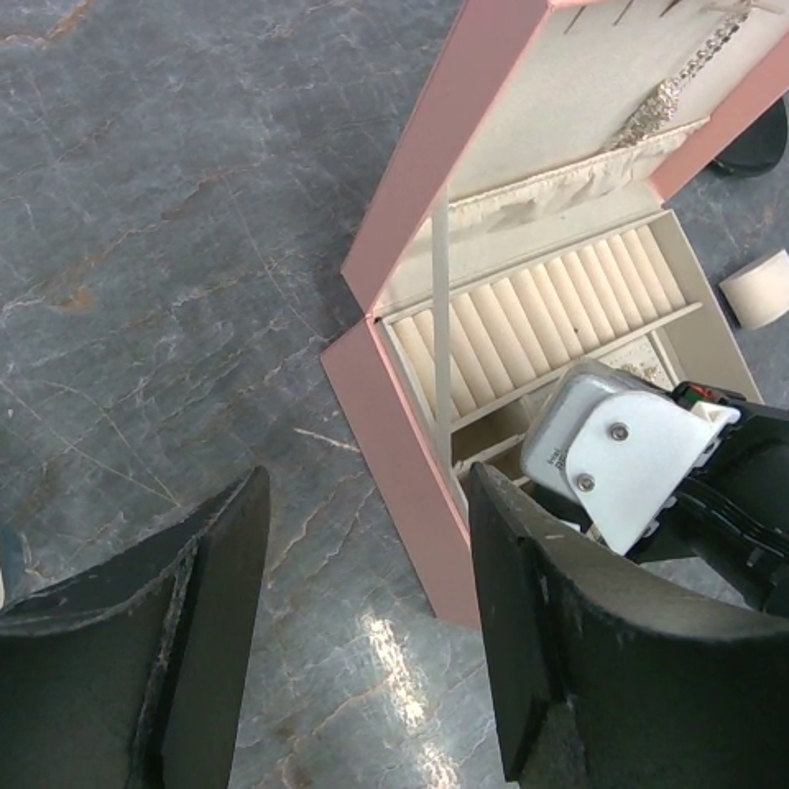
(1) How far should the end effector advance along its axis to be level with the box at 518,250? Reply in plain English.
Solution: The forward offset of the box at 518,250 from the gripper's fingertips along the approach axis is 20.8 cm.
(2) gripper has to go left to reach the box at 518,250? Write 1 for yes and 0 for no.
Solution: 0
